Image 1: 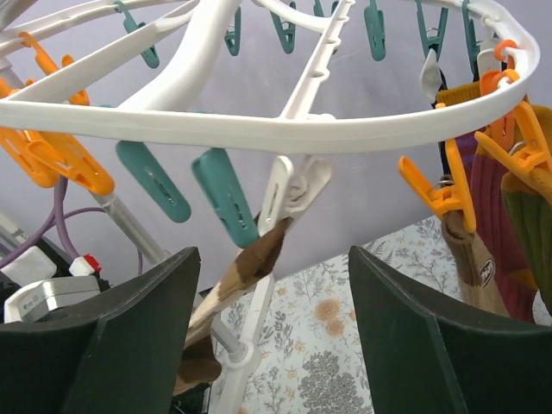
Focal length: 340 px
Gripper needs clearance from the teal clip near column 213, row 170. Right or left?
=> Right
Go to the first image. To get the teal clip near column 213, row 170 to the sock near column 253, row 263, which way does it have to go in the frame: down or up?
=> Down
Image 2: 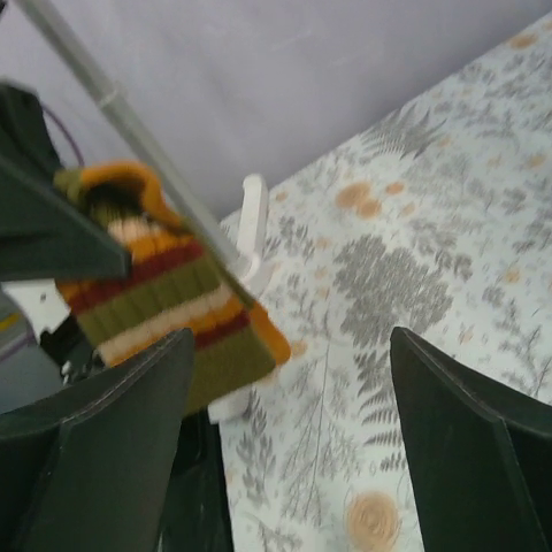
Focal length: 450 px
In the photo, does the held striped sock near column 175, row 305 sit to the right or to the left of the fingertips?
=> Left
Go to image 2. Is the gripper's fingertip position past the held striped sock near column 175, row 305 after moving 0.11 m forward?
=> Yes
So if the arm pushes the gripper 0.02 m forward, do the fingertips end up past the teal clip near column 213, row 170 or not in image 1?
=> No
